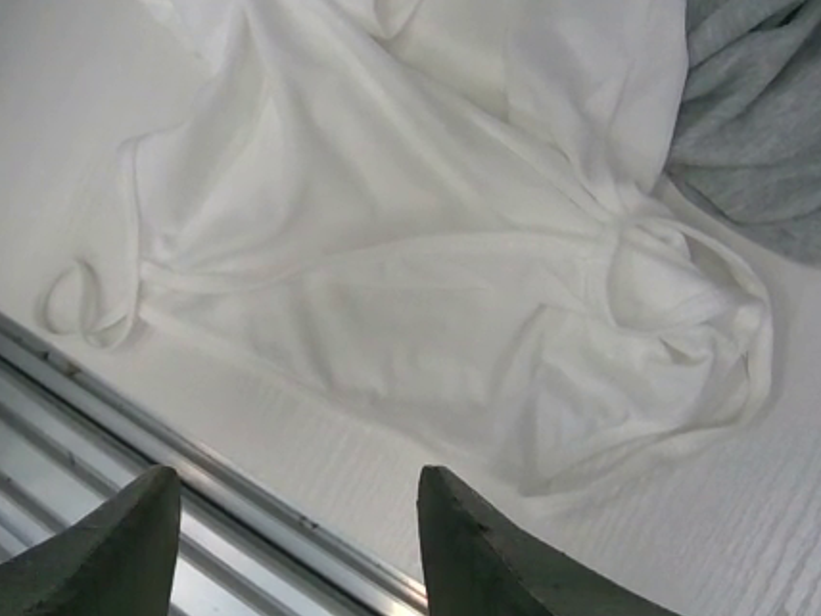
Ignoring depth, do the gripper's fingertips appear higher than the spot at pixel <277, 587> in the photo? yes
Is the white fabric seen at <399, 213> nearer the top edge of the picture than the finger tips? yes
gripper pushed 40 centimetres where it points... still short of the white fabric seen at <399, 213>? no
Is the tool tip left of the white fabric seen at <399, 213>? yes
